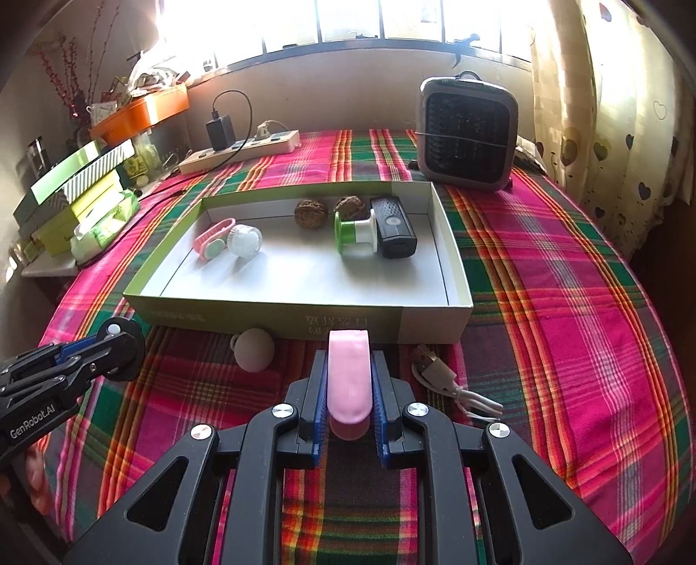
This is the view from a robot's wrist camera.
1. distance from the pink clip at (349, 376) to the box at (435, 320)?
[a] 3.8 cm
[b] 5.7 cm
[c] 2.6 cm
b
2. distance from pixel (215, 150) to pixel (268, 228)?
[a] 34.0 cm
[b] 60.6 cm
a
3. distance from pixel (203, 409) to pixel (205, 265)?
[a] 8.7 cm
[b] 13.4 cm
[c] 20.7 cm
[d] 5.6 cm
b
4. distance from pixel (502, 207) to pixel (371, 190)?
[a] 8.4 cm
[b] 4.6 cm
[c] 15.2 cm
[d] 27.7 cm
c
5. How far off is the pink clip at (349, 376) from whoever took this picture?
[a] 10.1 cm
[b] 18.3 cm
a
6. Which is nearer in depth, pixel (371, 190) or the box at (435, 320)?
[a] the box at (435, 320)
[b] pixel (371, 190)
a
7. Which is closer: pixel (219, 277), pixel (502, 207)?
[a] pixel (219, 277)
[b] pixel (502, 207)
a
